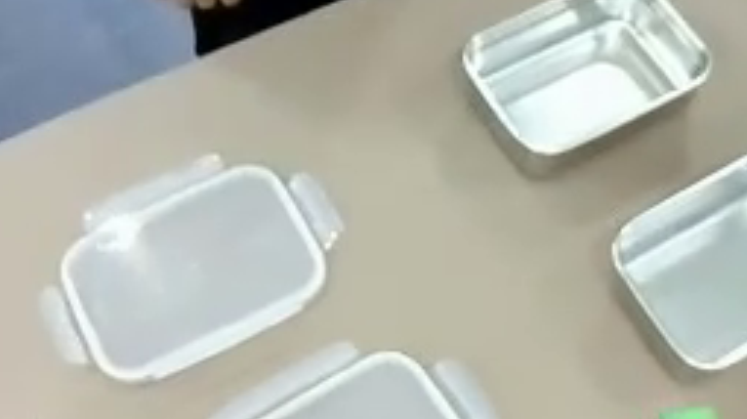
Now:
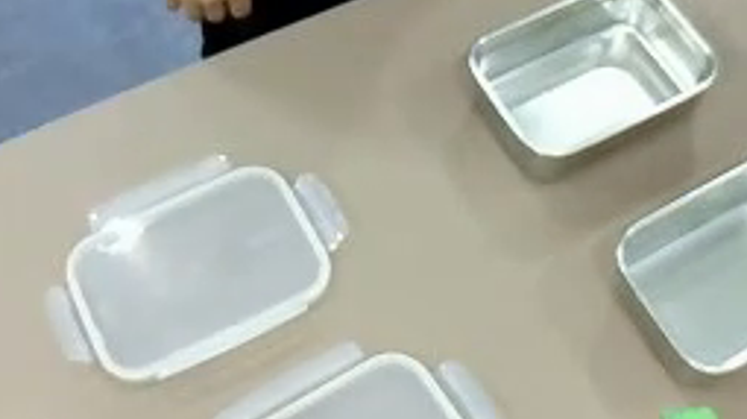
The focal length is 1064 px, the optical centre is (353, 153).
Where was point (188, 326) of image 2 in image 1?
[184, 326]
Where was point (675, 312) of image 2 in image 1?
[670, 308]
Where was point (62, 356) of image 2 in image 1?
[58, 356]
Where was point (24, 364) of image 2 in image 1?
[21, 366]
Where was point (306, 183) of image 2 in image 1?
[300, 181]
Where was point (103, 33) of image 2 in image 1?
[98, 31]
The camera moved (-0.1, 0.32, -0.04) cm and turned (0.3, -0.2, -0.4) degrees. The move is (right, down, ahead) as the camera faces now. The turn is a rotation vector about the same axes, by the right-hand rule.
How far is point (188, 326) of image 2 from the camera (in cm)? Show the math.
Same point in image 1: (184, 326)
Lens distortion: small
With the camera's turn undone = (184, 326) rotated by (-0.3, 0.2, 0.4) degrees = (186, 330)
Disparity in y = 330 - 326 = 4 px, too small to triangulate
Estimated depth ≈ 77.2 cm
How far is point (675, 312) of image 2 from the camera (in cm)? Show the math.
Same point in image 1: (670, 308)
Lens distortion: too large to triangulate
Estimated depth ≈ 76.4 cm
